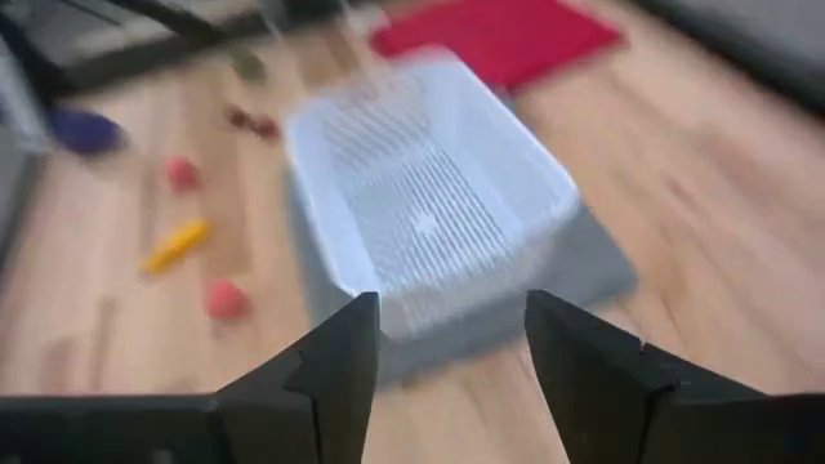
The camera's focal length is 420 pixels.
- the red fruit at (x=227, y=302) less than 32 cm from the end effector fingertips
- yes
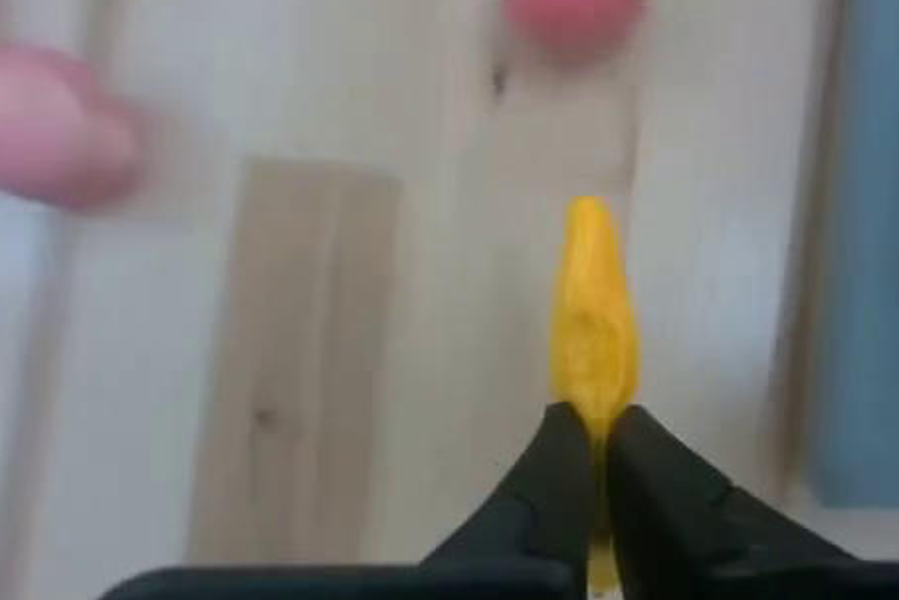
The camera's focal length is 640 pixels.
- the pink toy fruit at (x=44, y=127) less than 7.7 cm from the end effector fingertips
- no
